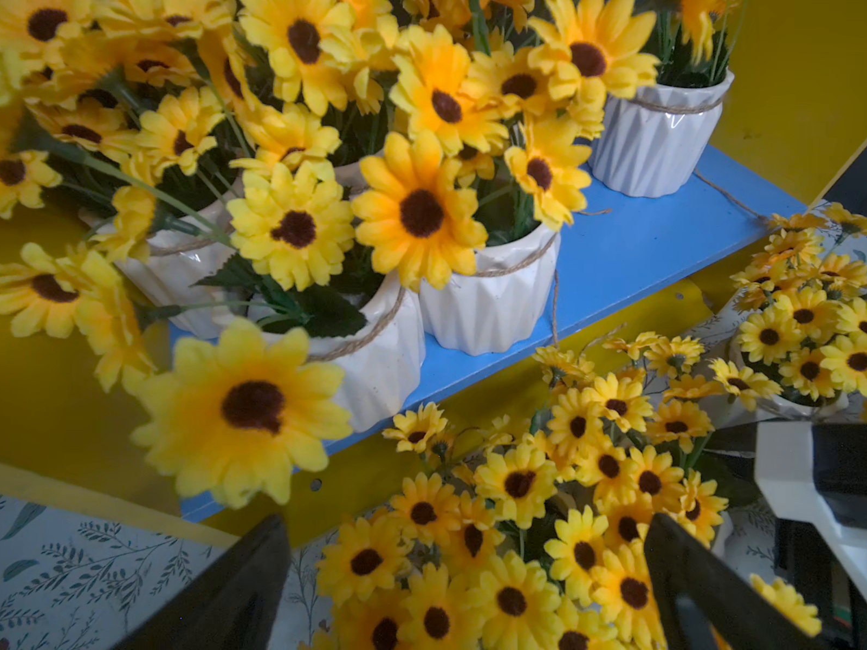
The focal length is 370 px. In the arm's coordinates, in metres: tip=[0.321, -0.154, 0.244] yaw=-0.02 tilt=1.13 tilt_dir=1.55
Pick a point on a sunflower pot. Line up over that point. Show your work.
Sunflower pot: pixel (481, 314)
Where the gripper would land: (464, 570)
Error right in the image ≈ 0.009 m
Error up in the image ≈ 0.104 m
Image right, in the arm's axes = (cos(yaw), sin(yaw)) = (cos(-0.02), sin(-0.02)) = (1.000, -0.020)
Image up, in the arm's axes = (-sin(yaw), cos(yaw)) = (0.020, 1.000)
Move = error right * image right + error up * image up = 0.009 * (1.000, -0.020) + 0.104 * (0.020, 1.000) = (0.011, 0.104) m
Goal = tip + move = (0.321, -0.154) + (0.011, 0.104) = (0.332, -0.050) m
Length of the move = sqrt(0.011^2 + 0.104^2) = 0.105 m
Lined up before the move (within 0.02 m)? 0.105 >= 0.02, so no
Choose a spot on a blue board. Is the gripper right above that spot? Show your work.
Blue board: pixel (629, 251)
Where the gripper would land: (464, 570)
Error right in the image ≈ 0.127 m
Error up in the image ≈ 0.198 m
Image right, in the arm's axes = (cos(yaw), sin(yaw)) = (cos(-0.02), sin(-0.02)) = (1.000, -0.020)
Image up, in the arm's axes = (-sin(yaw), cos(yaw)) = (0.020, 1.000)
Move = error right * image right + error up * image up = 0.127 * (1.000, -0.020) + 0.198 * (0.020, 1.000) = (0.131, 0.195) m
Goal = tip + move = (0.321, -0.154) + (0.131, 0.195) = (0.452, 0.041) m
Length of the move = sqrt(0.131^2 + 0.195^2) = 0.235 m
Lined up (within 0.02 m)? 0.235 >= 0.02, so no
